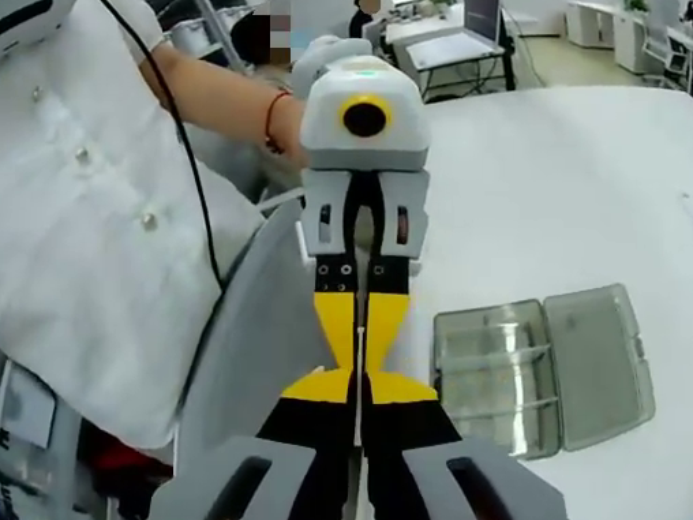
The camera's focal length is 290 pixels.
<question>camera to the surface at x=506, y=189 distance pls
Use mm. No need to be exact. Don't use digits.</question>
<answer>Four hundred seven millimetres</answer>
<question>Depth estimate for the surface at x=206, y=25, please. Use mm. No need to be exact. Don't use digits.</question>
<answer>One thousand three hundred fifteen millimetres</answer>
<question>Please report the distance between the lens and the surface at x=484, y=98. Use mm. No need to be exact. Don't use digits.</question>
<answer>Six hundred ten millimetres</answer>
